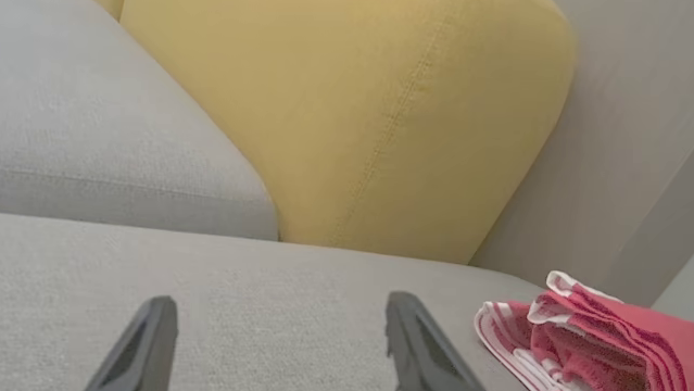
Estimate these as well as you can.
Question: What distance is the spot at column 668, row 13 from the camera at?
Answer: 74.0 cm

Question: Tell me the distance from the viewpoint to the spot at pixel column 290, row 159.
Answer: 73.6 cm

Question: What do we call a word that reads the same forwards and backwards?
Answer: It is called a palindrome.

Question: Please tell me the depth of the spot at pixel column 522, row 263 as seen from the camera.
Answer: 82.7 cm

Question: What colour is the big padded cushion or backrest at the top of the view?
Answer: Mustard yellow

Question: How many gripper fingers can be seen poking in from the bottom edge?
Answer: There are two gripper fingers in view.

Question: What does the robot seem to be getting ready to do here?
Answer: Possibly picking up folded cloth

